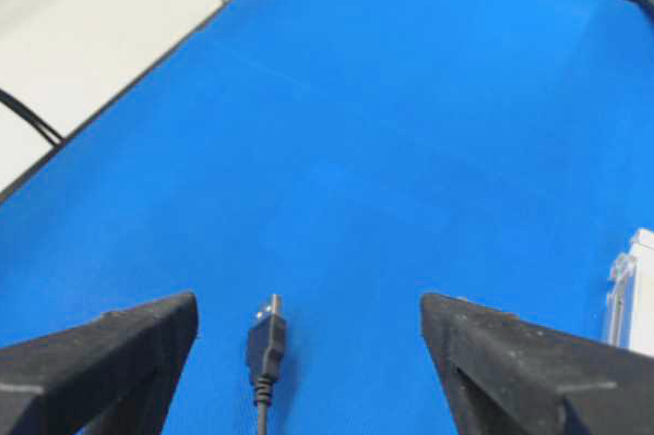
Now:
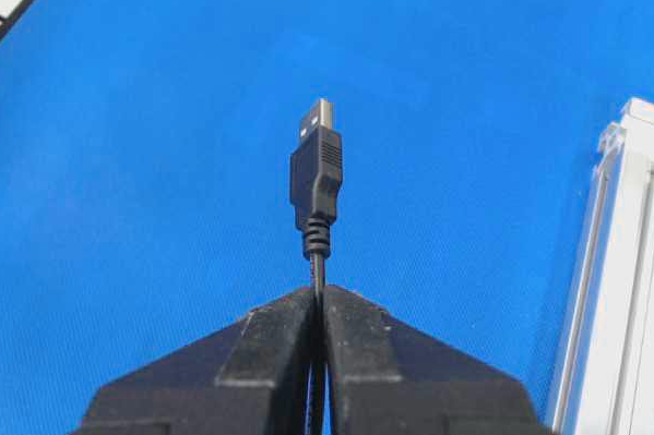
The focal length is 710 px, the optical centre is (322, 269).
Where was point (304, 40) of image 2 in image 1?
[332, 171]
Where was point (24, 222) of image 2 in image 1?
[60, 311]
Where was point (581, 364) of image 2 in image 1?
out of view
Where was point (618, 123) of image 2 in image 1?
[627, 253]
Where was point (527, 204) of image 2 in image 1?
[545, 323]
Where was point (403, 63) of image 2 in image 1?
[423, 195]
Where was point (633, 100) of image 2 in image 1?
[641, 231]
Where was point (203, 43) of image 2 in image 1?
[240, 168]
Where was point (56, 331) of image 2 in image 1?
hidden
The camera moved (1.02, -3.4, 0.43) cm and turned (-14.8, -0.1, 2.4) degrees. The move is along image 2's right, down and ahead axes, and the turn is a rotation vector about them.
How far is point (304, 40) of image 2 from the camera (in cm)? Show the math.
In image 1: (332, 171)
Lens distortion: small
With the camera's turn undone = (332, 171) rotated by (14.8, 0.1, -2.4) degrees = (326, -28)
Disparity in y = -28 - 40 = -68 px
Pixels from centre = -28 - 269 = -297 px
Depth = (focal length * move down - pixels from centre * move ahead) / disparity = (710 * (-3.4) - (-297) * 0.43) / (-68) = (-2414 - (-127.71)) / (-68) = -2286.29 / (-68) = 33.6 cm
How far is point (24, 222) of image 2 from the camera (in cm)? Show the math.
In image 1: (60, 311)
Lens distortion: small
With the camera's turn undone = (60, 311) rotated by (14.8, 0.1, -2.4) degrees = (55, 137)
Disparity in y = 137 - 222 = -85 px
Pixels from centre = 137 - 269 = -132 px
Depth = (focal length * move down - pixels from centre * move ahead) / disparity = (710 * (-3.4) - (-132) * 0.43) / (-85) = (-2414 - (-56.76)) / (-85) = -2357.24 / (-85) = 27.7 cm
